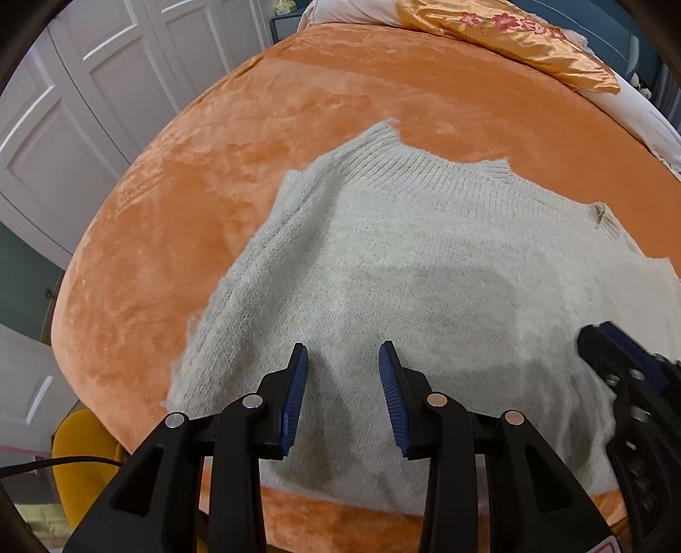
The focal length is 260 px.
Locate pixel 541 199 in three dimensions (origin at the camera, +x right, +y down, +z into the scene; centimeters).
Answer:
(19.0, -8.2, 18.9)

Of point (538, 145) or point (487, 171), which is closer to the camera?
point (487, 171)

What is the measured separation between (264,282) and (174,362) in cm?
10.1

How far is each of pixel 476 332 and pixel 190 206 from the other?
26.0 cm

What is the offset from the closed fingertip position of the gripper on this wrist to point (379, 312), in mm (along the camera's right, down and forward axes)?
(20, -21, 8)

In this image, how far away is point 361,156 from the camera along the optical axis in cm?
18.5

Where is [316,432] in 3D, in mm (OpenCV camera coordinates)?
(-13, 73, 117)

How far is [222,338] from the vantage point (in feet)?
0.372

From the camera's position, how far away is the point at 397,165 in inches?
7.39

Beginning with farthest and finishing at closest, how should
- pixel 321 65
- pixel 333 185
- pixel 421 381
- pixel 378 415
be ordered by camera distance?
pixel 321 65 → pixel 333 185 → pixel 378 415 → pixel 421 381

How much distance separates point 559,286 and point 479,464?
0.123 metres

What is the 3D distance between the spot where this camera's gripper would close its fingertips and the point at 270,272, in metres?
0.055

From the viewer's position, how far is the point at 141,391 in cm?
14.4

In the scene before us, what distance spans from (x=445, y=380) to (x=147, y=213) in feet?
1.015

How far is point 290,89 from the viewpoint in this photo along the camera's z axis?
1.009 feet

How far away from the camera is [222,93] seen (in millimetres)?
328

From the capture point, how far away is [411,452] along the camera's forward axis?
63 millimetres

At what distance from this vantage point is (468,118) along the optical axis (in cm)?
26.2

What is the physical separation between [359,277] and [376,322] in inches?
1.10

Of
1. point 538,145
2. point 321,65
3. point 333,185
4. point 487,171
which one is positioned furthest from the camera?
point 321,65

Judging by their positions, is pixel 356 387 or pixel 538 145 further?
pixel 538 145

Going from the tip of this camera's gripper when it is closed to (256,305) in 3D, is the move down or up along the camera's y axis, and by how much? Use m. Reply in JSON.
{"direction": "up", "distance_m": 0.025}

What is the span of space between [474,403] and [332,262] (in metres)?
0.112

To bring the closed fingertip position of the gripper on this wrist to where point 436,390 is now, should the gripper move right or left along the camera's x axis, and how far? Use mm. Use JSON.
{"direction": "right", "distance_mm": 47}

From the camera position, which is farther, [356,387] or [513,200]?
[513,200]

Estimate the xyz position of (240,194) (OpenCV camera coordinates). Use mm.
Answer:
(-94, -84, 219)

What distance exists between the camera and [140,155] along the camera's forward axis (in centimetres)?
28.2
